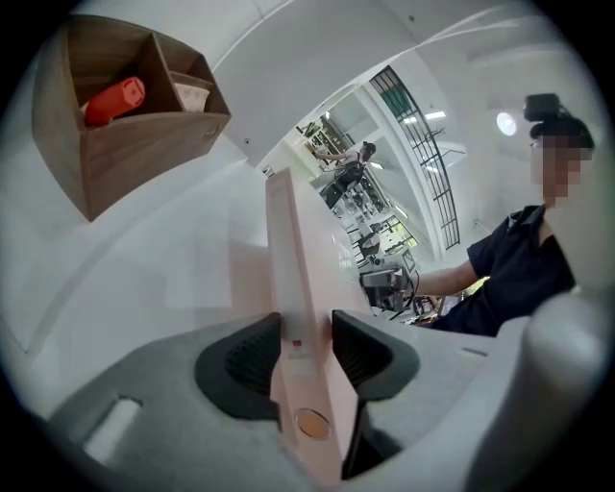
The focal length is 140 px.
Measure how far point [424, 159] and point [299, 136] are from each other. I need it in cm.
473.7 centimeters.
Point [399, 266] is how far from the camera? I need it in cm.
31.8 centimeters.
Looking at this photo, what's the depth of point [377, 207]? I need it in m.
4.344 meters.
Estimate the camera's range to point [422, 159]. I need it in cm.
342.1 centimeters.
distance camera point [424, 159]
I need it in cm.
340.3 centimeters.
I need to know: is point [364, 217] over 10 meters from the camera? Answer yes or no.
No.
